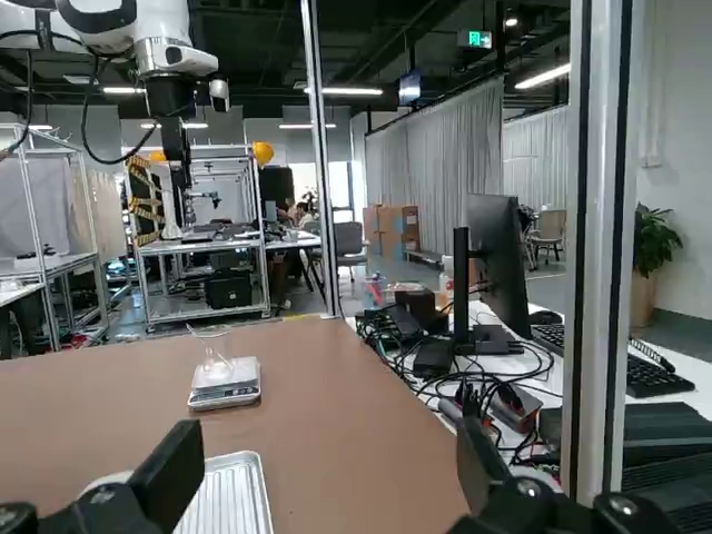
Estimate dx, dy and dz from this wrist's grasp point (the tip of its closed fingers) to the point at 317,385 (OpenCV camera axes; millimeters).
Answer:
(-82, 209, 818)

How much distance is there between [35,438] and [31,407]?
166 millimetres

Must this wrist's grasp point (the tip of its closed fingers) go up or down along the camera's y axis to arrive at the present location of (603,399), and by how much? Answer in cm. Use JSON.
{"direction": "down", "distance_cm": 6.4}

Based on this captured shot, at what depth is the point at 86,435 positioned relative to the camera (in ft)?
2.646

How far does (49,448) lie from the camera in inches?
30.33

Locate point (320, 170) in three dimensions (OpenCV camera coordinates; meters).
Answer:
(-0.122, -0.329, 1.445)

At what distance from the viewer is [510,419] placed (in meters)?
0.771

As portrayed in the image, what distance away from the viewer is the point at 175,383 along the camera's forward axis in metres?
1.026

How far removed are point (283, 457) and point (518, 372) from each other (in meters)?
0.582

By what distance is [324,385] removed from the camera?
0.971 metres

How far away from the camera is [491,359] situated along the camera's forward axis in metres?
1.075

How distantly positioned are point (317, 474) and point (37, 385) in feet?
2.742

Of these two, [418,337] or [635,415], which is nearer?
[635,415]

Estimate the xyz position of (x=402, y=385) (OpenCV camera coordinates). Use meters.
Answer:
(0.099, 0.258, 0.951)

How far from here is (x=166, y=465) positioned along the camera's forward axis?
0.112 meters

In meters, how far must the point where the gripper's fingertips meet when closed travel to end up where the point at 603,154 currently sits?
0.322

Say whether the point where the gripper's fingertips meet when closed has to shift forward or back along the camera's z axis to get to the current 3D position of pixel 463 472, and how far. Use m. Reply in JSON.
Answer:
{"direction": "back", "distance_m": 0.025}

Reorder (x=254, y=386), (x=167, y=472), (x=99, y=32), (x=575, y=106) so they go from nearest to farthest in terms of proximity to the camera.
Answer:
(x=167, y=472) → (x=575, y=106) → (x=99, y=32) → (x=254, y=386)

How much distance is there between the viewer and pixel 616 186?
0.354 meters

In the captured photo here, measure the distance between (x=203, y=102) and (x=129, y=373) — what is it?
74.6cm

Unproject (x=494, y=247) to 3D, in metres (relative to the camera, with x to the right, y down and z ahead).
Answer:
(0.339, -0.053, 1.065)

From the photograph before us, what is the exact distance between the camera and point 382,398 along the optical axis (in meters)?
0.890

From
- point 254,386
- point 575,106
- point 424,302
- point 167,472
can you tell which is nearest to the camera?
point 167,472

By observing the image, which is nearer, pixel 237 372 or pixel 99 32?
pixel 99 32

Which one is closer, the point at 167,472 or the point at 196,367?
the point at 167,472

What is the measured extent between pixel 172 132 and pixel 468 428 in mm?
705

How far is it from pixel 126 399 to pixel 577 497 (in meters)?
0.908
